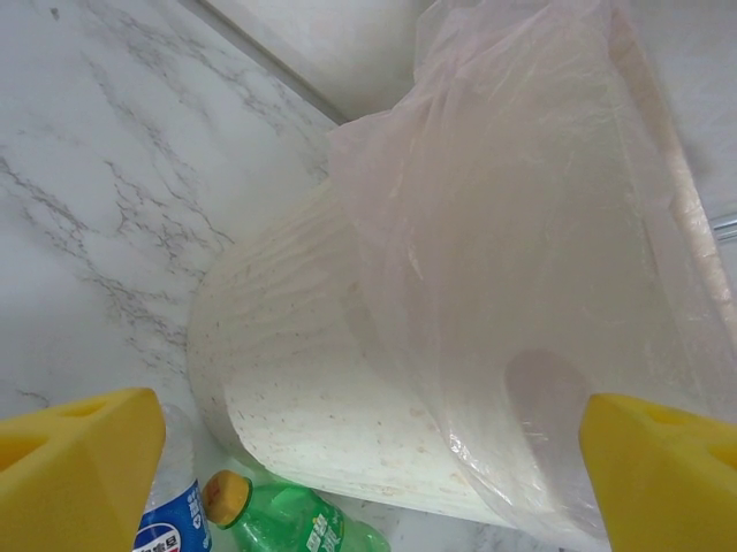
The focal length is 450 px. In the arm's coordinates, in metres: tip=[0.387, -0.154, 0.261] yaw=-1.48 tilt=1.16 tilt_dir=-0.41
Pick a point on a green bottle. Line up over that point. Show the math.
Green bottle: pixel (278, 516)
Going straight down, the gripper lands at: (42, 445)
Error right in the picture ≈ 0.134 m
Error up in the picture ≈ -0.038 m
Picture right, in the arm's axes = (cos(yaw), sin(yaw)) = (cos(-1.48), sin(-1.48)) = (0.091, -0.996)
Picture up, in the arm's axes = (-sin(yaw), cos(yaw)) = (0.996, 0.091)
Move = error right × picture right + error up × picture up = 0.134 × (0.091, -0.996) + (-0.038) × (0.996, 0.091) = (-0.026, -0.137) m
Target = tip + move = (0.387, -0.154) + (-0.026, -0.137) = (0.361, -0.291) m
Distance to move = √((-0.026)² + (-0.137)²) = 0.139 m
Lined up before the move (within 0.02 m)? 0.139 ≥ 0.02, so no
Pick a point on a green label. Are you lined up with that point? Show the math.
Green label: pixel (326, 529)
Going straight down, the gripper lands at: (42, 445)
Error right in the picture ≈ 0.164 m
Error up in the picture ≈ -0.046 m
Picture right, in the arm's axes = (cos(yaw), sin(yaw)) = (cos(-1.48), sin(-1.48)) = (0.091, -0.996)
Picture up, in the arm's axes = (-sin(yaw), cos(yaw)) = (0.996, 0.091)
Move = error right × picture right + error up × picture up = 0.164 × (0.091, -0.996) + (-0.046) × (0.996, 0.091) = (-0.031, -0.168) m
Target = tip + move = (0.387, -0.154) + (-0.031, -0.168) = (0.356, -0.322) m
Distance to move = √((-0.031)² + (-0.168)²) = 0.171 m
Lined up (within 0.02 m)? 0.171 ≥ 0.02, so no
